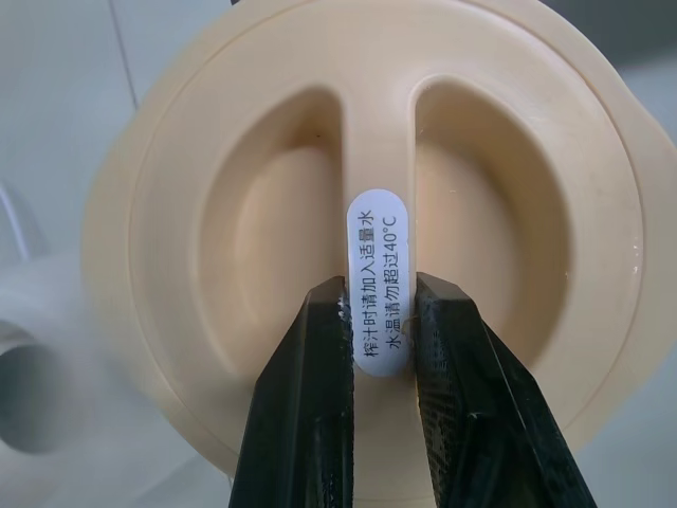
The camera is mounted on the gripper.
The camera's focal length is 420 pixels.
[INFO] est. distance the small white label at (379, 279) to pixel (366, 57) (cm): 4.9
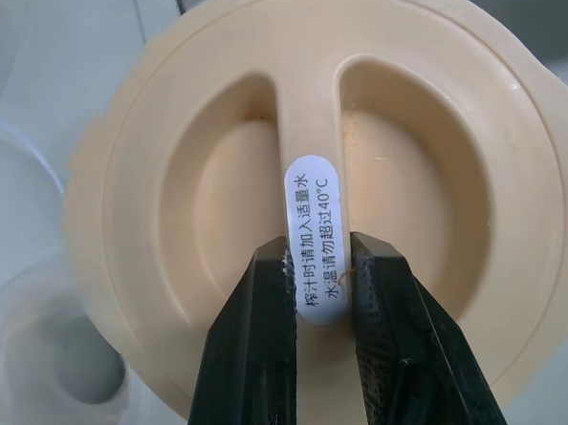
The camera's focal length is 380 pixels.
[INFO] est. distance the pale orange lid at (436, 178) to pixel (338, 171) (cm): 3.4
